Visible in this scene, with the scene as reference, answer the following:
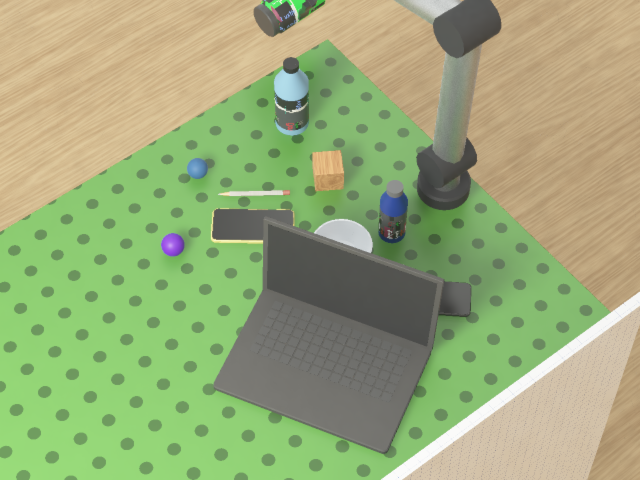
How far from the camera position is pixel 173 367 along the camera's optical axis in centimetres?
267.4

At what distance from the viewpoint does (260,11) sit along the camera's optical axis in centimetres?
295.3

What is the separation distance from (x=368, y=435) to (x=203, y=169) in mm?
624

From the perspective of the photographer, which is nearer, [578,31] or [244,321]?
[244,321]

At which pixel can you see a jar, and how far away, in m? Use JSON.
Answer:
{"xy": [279, 14], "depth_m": 2.946}

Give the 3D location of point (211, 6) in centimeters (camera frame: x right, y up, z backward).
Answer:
(-31.1, 66.9, -438.8)

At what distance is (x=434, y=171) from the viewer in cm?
278.4

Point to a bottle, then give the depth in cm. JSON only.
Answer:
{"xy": [393, 213], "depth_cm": 274.3}

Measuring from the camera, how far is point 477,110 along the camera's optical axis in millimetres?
4175

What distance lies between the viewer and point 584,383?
107.54 inches

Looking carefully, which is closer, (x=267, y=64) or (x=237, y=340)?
(x=237, y=340)

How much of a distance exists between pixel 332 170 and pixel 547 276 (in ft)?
1.448

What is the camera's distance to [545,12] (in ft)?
14.361

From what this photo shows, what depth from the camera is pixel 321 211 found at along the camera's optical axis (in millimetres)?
2862

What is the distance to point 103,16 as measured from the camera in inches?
171.87

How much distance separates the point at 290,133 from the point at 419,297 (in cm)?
53.3

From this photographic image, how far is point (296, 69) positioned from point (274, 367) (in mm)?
566

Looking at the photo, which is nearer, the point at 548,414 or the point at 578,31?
the point at 548,414

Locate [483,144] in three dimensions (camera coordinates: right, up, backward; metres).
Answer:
(0.439, 0.256, -4.109)
